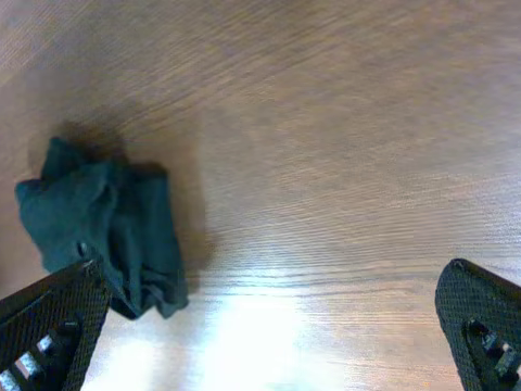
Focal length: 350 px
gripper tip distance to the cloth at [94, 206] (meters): 0.239
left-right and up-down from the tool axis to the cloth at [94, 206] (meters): left by 0.145, down by 0.057
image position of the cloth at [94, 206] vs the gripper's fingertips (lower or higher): higher
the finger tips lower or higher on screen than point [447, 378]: higher
